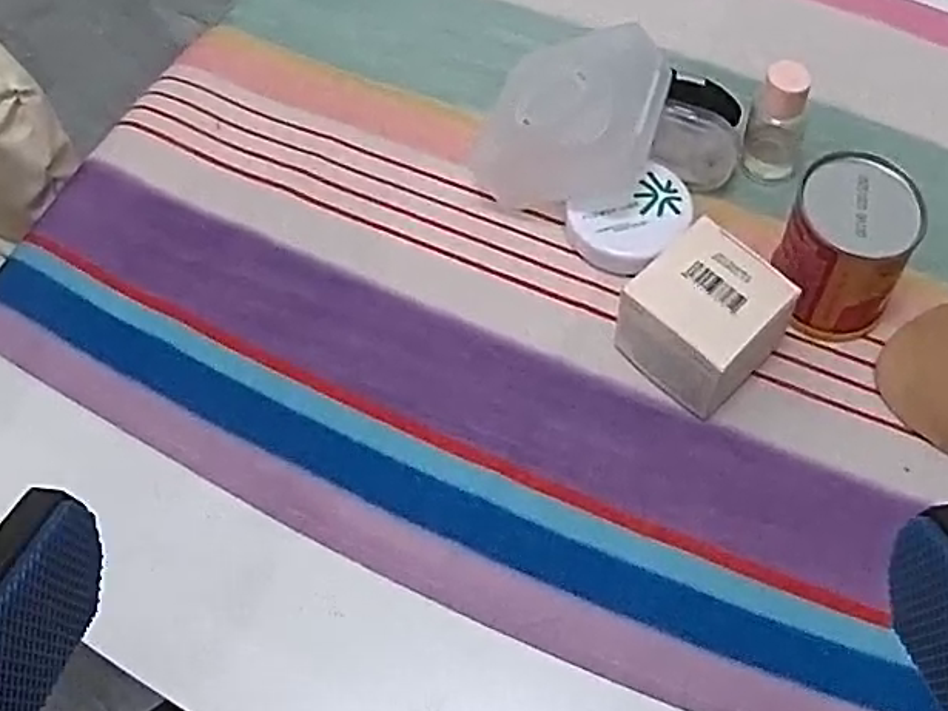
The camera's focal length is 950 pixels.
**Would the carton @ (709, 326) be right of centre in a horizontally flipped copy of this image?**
no

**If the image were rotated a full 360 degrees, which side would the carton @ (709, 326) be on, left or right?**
right

